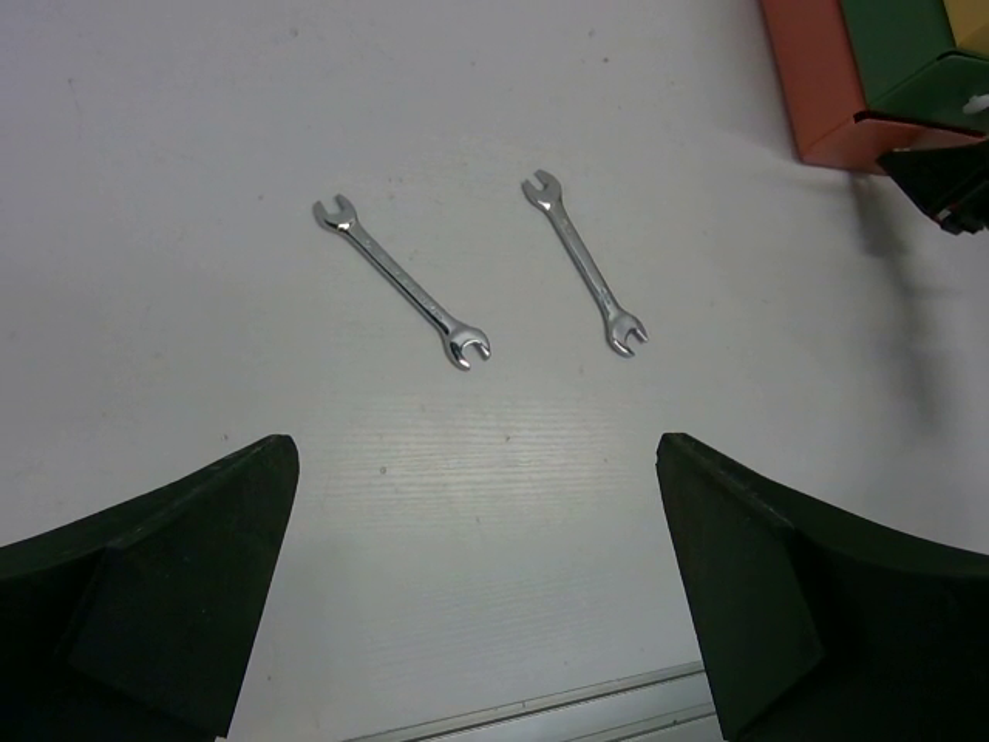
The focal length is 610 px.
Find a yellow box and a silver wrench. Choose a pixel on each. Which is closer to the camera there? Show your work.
Yellow box: at (963, 30), depth ≈ 41.6 cm
Silver wrench: at (458, 336), depth ≈ 37.7 cm
Depths: 37.7 < 41.6
Closer to the camera: silver wrench
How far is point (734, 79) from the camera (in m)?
0.54
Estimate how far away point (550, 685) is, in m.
0.35
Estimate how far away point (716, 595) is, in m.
0.11
